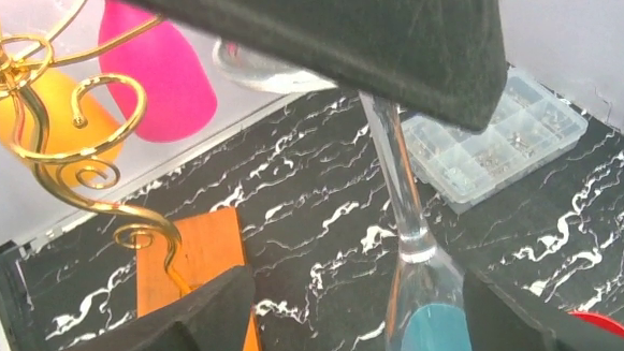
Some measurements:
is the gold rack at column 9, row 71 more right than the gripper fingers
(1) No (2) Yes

(1)

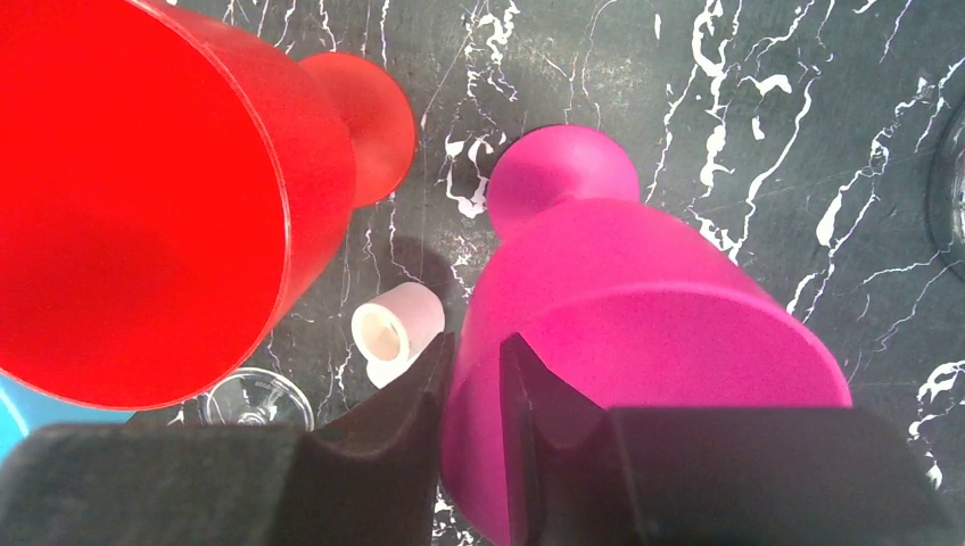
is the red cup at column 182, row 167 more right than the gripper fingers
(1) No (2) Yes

(1)

